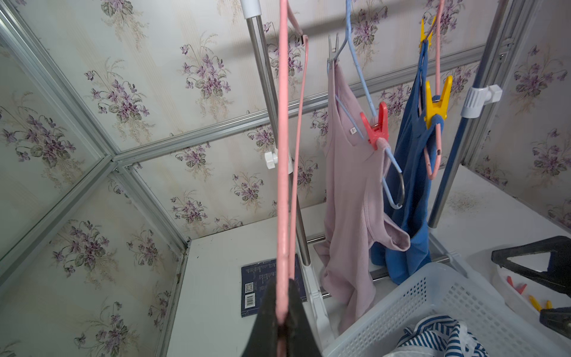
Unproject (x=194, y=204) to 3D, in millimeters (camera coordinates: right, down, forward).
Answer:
(-320, 96, 729)

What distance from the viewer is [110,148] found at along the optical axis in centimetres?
54.9

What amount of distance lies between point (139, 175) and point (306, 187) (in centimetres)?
56.8

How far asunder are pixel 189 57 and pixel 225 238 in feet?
1.846

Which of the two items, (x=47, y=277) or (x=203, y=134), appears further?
(x=203, y=134)

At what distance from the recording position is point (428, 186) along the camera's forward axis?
10.60 inches

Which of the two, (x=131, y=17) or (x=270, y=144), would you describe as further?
(x=270, y=144)

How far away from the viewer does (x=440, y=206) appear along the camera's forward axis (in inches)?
20.05

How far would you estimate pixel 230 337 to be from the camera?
513 mm

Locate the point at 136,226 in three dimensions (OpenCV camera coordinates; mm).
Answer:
(-449, 145, 618)

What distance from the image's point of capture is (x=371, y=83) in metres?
0.574

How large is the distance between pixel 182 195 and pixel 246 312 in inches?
16.14

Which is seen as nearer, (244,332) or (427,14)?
(244,332)

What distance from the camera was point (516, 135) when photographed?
653 millimetres

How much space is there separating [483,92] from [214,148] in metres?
0.637

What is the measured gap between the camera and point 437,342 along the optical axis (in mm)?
383

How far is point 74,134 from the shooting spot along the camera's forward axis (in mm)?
485

